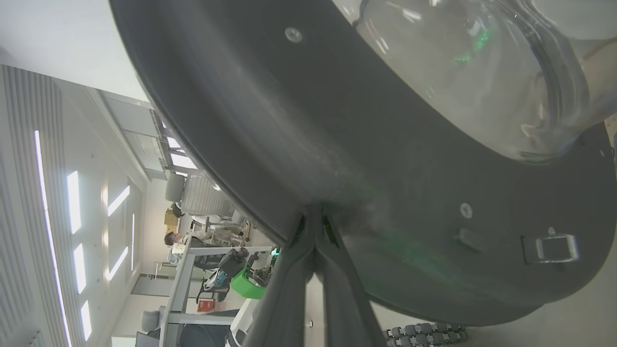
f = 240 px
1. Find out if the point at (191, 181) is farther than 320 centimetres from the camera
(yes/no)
no
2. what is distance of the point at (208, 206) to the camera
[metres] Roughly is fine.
1.67 metres
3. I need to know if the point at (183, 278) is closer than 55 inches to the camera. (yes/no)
yes
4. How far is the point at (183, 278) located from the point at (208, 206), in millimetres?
653 millimetres
